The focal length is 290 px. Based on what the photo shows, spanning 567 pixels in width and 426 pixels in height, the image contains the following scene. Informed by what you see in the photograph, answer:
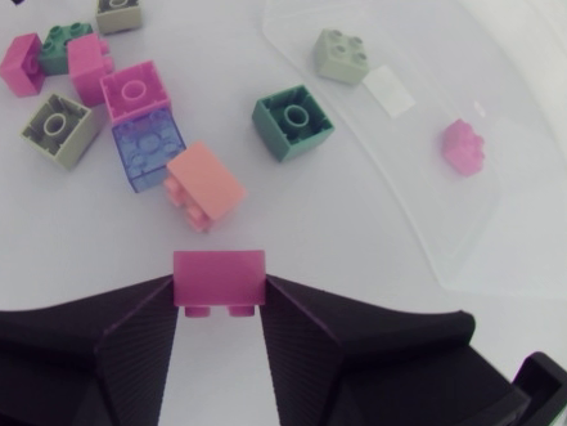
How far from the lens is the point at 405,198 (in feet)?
0.597

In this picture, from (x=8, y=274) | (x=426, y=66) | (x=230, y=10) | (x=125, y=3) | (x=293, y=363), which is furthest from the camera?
(x=426, y=66)

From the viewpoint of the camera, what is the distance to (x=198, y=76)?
161 mm

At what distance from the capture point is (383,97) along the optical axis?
7.88 inches

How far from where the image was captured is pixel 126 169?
0.387 ft

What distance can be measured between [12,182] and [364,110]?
0.754 feet

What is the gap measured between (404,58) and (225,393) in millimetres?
286

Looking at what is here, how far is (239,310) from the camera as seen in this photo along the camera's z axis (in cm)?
9.5

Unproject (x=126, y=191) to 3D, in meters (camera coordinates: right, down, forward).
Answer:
(-0.079, -0.011, 0.132)

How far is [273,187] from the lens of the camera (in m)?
0.156

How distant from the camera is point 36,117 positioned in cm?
10.5

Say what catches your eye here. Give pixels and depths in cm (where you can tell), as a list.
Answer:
- orange brick (203, 182): 11.4 cm
- dark green brick (292, 122): 15.7 cm
- clear plastic container (520, 180)
- translucent blue brick (145, 149): 12.2 cm

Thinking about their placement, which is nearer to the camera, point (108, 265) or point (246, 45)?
point (108, 265)

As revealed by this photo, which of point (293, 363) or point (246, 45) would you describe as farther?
point (246, 45)

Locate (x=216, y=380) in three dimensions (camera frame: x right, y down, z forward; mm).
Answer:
(-29, 82, 124)

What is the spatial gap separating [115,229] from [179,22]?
0.503 feet

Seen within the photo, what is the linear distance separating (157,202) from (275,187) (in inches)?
2.46

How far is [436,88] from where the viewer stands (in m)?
0.229
